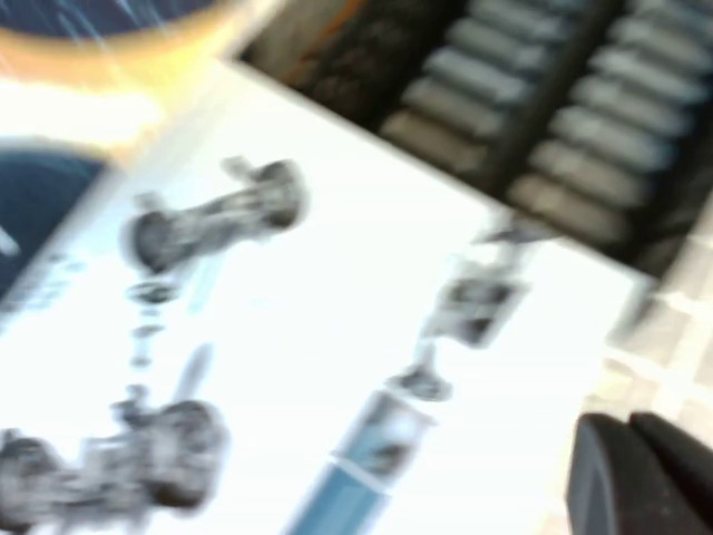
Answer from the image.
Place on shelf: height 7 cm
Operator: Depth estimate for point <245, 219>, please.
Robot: 235 mm.
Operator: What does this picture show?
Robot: It is a blurry close view of a bright white surface with pictures of dark grey mechanical-looking parts on it, next to some ridged grey and brown shapes and a dark object at the lower right corner.
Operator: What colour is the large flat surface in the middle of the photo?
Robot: It is white.
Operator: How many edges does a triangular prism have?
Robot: A triangular prism has nine edges.
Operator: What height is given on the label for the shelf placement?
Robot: The label gives a height of 7 cm.
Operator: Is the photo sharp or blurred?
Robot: Blurred.
